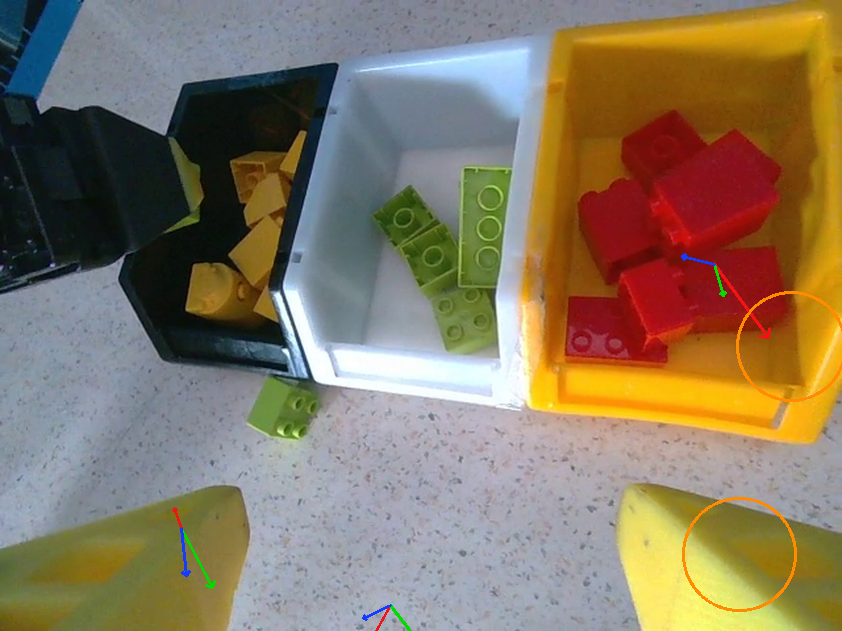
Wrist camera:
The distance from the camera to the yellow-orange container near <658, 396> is 224 millimeters.
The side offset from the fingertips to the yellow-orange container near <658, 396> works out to 101 millimeters to the right.
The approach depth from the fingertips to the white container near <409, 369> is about 160 millimeters.
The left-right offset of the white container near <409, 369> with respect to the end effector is 9 millimeters to the left.
